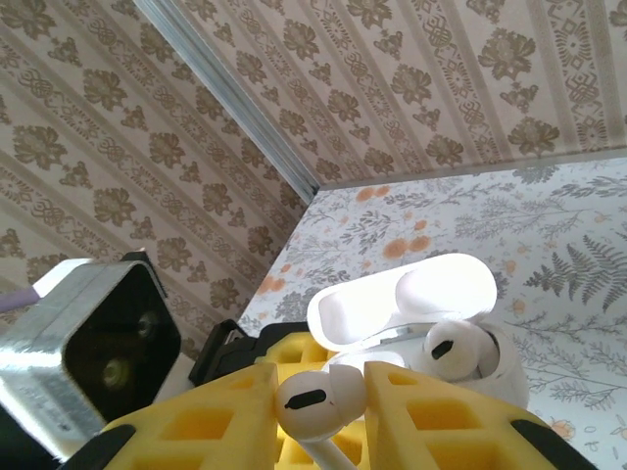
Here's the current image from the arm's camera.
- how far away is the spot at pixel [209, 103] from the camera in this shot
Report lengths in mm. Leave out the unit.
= 768
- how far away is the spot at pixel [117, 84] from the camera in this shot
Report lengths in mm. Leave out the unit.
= 650
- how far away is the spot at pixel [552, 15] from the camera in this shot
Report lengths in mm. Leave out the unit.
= 432
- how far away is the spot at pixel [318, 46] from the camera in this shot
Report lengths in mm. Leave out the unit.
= 618
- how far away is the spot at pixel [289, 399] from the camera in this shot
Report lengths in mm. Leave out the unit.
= 84
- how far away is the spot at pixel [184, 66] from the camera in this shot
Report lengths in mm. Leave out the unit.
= 732
